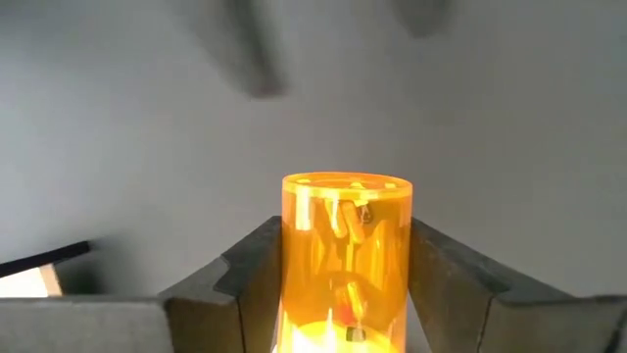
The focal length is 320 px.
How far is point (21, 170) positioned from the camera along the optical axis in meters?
0.326

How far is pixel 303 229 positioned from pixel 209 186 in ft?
0.641

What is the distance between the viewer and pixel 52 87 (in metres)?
0.303

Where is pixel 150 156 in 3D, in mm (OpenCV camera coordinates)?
(-145, -21, 276)

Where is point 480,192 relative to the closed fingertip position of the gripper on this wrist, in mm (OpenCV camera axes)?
(95, -11, 93)

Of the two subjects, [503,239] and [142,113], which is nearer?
[503,239]

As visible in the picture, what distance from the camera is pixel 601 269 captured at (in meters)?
0.186

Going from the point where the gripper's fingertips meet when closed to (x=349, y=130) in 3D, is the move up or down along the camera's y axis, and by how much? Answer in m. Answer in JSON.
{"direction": "up", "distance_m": 0.054}

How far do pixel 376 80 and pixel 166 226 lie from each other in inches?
8.41

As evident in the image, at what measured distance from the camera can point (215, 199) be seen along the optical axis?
0.855 ft

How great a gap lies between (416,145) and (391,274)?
0.143 m

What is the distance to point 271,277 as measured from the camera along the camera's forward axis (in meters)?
0.079

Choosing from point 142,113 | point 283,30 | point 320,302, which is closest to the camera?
point 320,302

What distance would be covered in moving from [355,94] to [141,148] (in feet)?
0.632

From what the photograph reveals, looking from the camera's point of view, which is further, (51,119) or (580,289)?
(51,119)

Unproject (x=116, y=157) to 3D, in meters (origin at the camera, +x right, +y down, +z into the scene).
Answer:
(-0.183, -0.021, 0.288)

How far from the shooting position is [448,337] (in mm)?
76

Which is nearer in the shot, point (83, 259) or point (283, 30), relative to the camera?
point (283, 30)

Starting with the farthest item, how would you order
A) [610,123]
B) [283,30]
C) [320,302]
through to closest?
[283,30] > [610,123] > [320,302]

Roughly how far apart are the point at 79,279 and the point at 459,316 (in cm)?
37.1

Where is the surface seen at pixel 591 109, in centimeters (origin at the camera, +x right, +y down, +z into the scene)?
(15.9, -4.1, 18.1)

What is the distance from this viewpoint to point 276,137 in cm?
24.0

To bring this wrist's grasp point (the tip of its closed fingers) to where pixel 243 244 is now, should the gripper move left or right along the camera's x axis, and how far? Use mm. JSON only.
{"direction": "left", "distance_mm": 29}

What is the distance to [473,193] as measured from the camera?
20.3 cm

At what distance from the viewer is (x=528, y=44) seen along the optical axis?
0.614 feet

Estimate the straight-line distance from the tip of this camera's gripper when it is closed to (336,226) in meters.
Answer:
0.029
